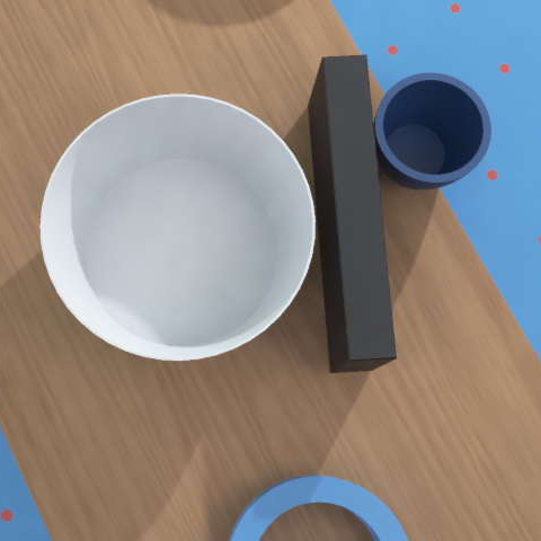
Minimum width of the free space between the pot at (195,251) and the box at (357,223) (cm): 1.1
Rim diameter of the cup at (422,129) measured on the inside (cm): 5.8
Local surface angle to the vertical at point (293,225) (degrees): 12
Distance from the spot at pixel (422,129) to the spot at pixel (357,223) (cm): 11.7
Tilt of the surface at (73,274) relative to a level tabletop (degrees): 77
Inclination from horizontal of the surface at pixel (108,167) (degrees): 77
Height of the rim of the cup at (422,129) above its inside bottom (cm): 4.6
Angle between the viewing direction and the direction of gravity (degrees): 12
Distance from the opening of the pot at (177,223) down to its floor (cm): 6.7
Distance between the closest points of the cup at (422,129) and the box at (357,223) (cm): 0.5
